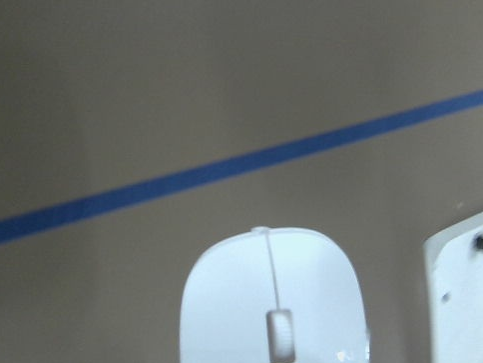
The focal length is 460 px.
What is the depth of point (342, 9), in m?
0.25
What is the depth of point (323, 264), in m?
0.14
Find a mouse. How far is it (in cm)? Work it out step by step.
Pixel: (262, 337)
Endpoints: (181, 317), (364, 317)
Size in the image = 364 - 181 = 183 px
Real size ≈ 5.5 cm
Depth = focal length × real size / size in the image = 460 × 5.5 / 183 = 13.8 cm
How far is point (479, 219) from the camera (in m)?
0.33
